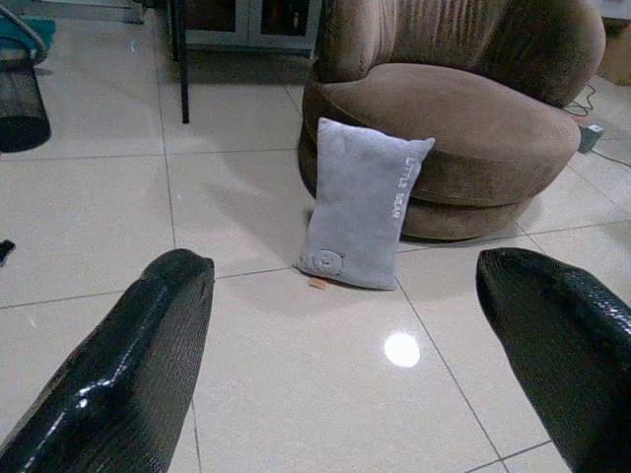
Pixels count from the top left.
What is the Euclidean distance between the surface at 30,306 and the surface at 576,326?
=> About 102.6 centimeters
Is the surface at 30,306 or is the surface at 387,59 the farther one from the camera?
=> The surface at 387,59
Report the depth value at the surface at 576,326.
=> About 6.9 centimeters
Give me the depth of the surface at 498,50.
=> About 124.8 centimeters
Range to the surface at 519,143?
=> About 96.2 centimeters
